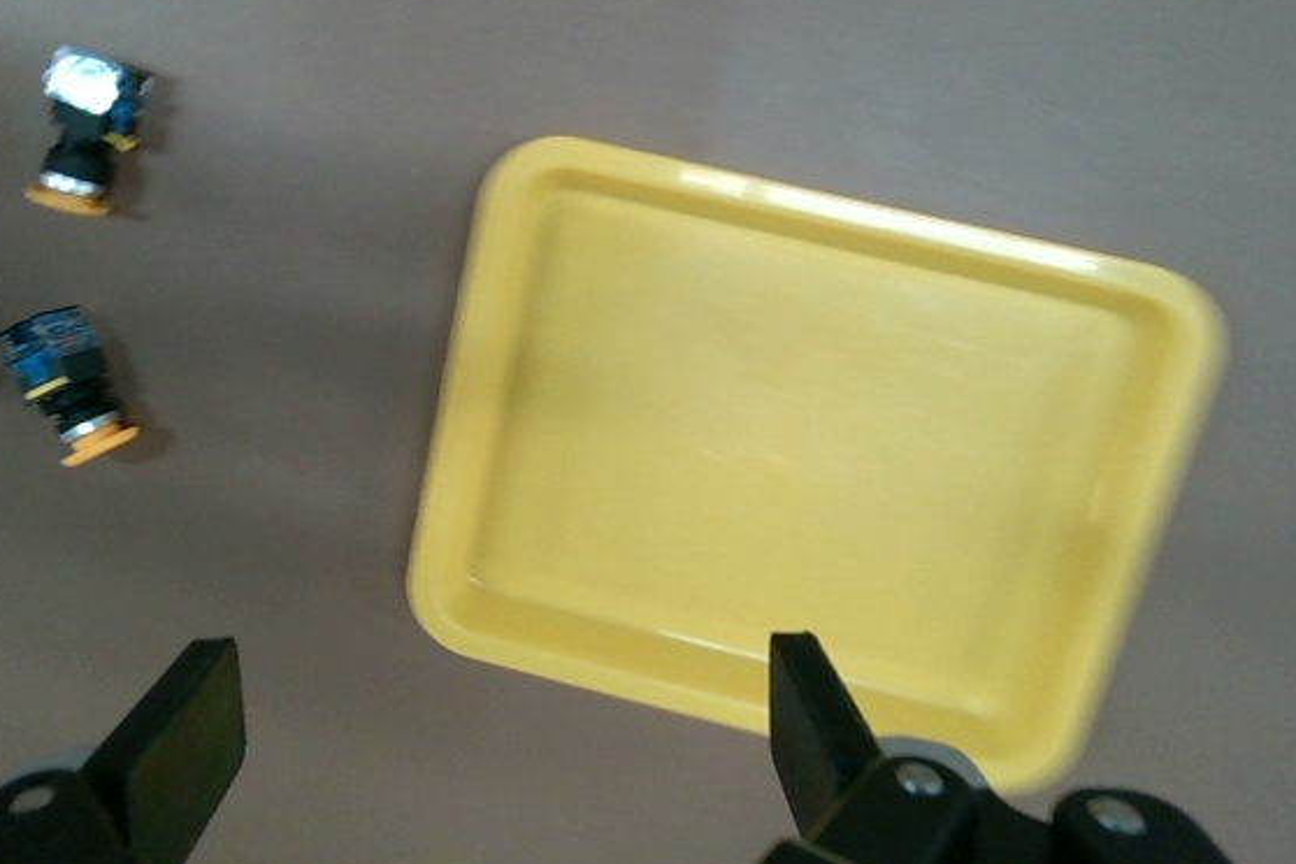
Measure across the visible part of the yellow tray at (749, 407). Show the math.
Actual size: about 26.1 cm
Edges: (748, 726), (868, 205)
Size in the image = sqrt((868 - 748)^2 + (726 - 205)^2) = 535 px
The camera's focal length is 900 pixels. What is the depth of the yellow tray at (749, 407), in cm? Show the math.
Distance = focal length * actual size / size in the image = 900 * 26.1 / 535 = 43.9 cm
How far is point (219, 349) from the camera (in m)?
0.474
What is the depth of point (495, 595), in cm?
47.7
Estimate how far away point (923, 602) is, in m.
0.453
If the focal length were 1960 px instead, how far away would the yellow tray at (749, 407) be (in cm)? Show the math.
Distance = focal length * actual size / size in the image = 1960 * 26.1 / 535 = 95.6 cm
